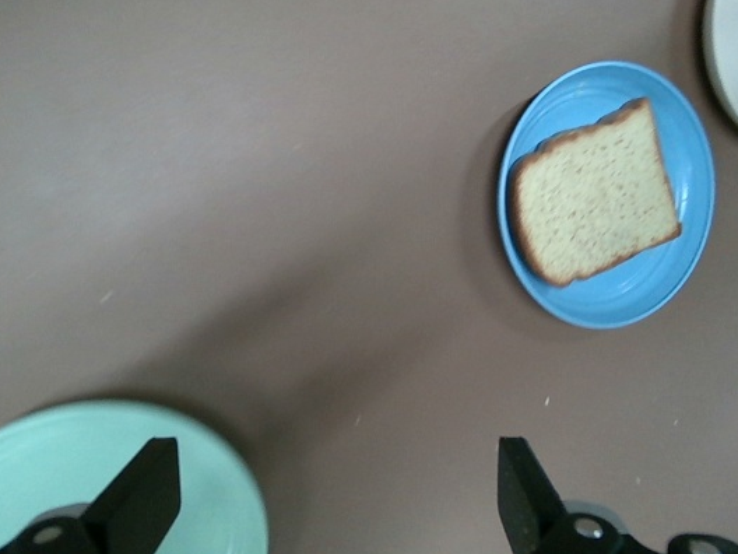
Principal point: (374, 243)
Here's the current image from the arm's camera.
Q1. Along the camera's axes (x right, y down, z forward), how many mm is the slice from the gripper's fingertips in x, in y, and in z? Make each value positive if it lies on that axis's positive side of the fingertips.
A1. (171, -92, 237)

